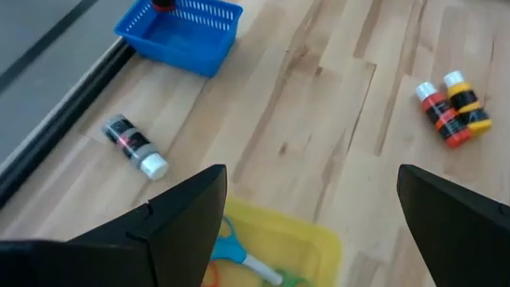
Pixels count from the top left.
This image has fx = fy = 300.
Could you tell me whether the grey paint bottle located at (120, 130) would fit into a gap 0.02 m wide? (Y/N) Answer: N
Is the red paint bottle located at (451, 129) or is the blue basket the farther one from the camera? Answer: Between the red paint bottle located at (451, 129) and the blue basket, the one lying at greater depth is the blue basket.
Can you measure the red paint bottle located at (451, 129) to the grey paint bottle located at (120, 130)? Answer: Going straight from the red paint bottle located at (451, 129) to the grey paint bottle located at (120, 130) covers 0.436 m.
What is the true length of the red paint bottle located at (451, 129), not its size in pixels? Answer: End to end, the red paint bottle located at (451, 129) spans about 0.100 m.
